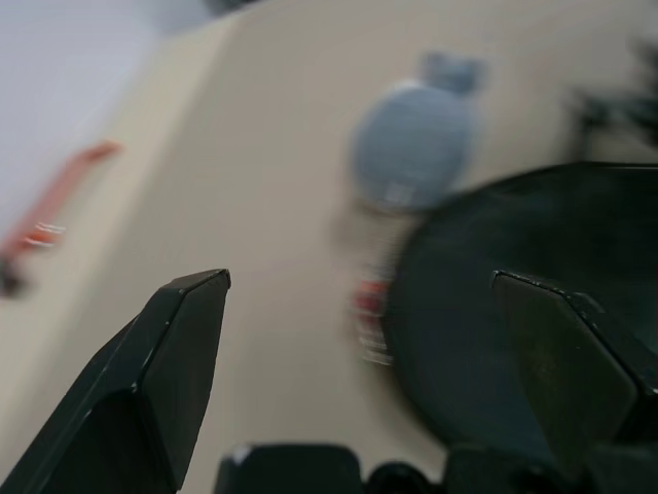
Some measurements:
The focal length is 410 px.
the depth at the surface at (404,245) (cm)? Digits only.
23.7
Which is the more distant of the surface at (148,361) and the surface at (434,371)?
surface at (434,371)
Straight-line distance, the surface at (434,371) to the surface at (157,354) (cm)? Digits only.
15.5
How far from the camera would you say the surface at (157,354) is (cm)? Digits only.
6.4
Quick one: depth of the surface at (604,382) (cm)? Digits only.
6.6
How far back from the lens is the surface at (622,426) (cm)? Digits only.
6.2
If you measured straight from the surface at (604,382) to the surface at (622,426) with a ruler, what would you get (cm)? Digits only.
0.7
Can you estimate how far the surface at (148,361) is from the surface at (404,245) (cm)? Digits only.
19.0
